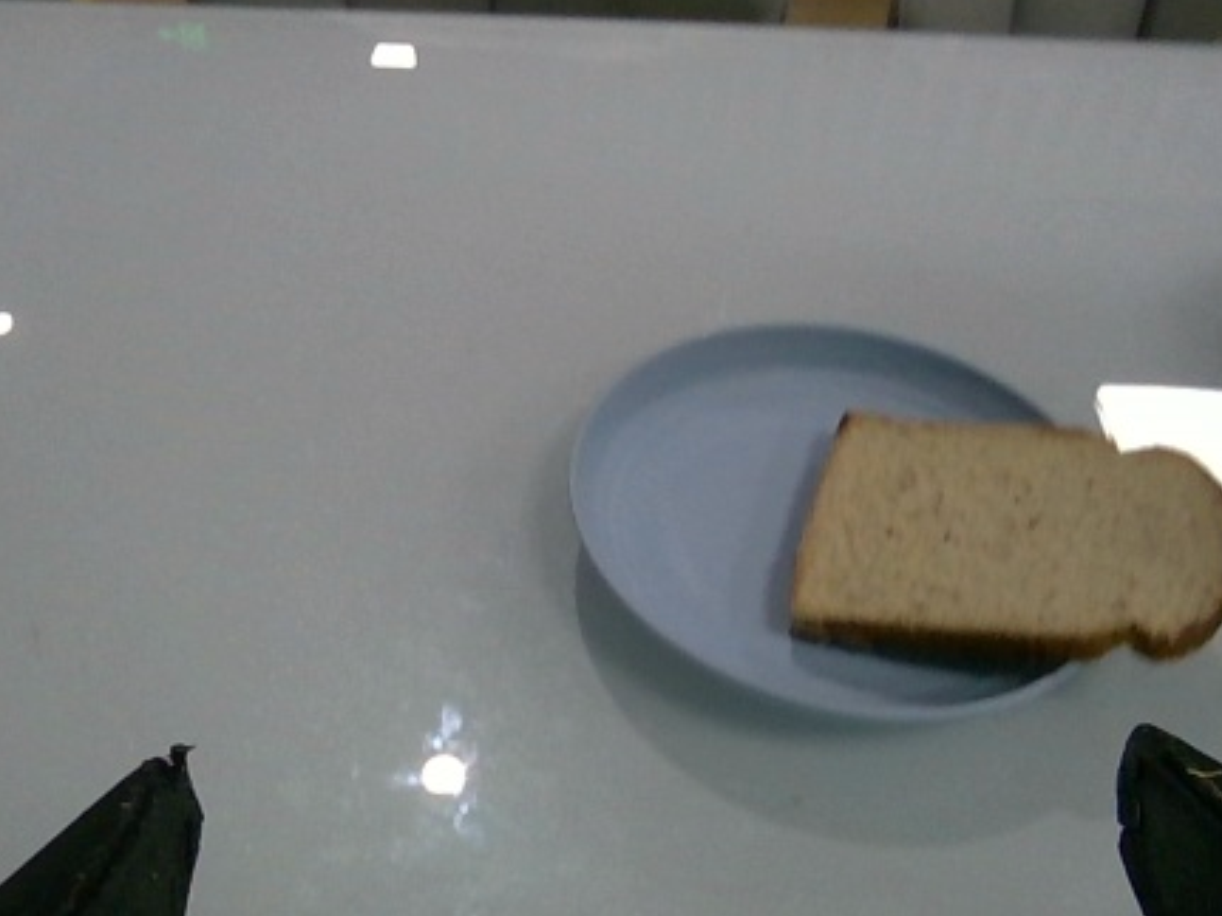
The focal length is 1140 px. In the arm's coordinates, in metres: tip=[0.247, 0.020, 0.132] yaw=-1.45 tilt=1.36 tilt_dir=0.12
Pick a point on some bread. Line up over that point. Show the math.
Bread: pixel (959, 540)
Spot straight below the gripper: below the picture
Offset right in the picture ≈ 0.148 m
Offset up in the picture ≈ 0.216 m
Picture right, in the arm's axes = (cos(yaw), sin(yaw)) = (cos(-1.45), sin(-1.45)) = (0.121, -0.993)
Picture up, in the arm's axes = (-sin(yaw), cos(yaw)) = (0.993, 0.121)
Move = offset right × picture right + offset up × picture up = 0.148 × (0.121, -0.993) + 0.216 × (0.993, 0.121) = (0.232, -0.121) m
New position = tip + move = (0.247, 0.020) + (0.232, -0.121) = (0.479, -0.101) m
Length of the move = √(0.232² + (-0.121)²) = 0.262 m
Lined up already (within 0.02 m)? 0.262 ≥ 0.02, so no
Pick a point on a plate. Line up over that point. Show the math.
Plate: pixel (701, 455)
Spot straight below the gripper: below the picture
Offset right in the picture ≈ 0.073 m
Offset up in the picture ≈ 0.290 m
Picture right, in the arm's axes = (cos(yaw), sin(yaw)) = (cos(-1.45), sin(-1.45)) = (0.121, -0.993)
Picture up, in the arm's axes = (-sin(yaw), cos(yaw)) = (0.993, 0.121)
Move = offset right × picture right + offset up × picture up = 0.073 × (0.121, -0.993) + 0.290 × (0.993, 0.121) = (0.297, -0.037) m
New position = tip + move = (0.247, 0.020) + (0.297, -0.037) = (0.544, -0.017) m
Length of the move = √(0.297² + (-0.037)²) = 0.299 m
Lined up already (within 0.02 m)? 0.299 ≥ 0.02, so no
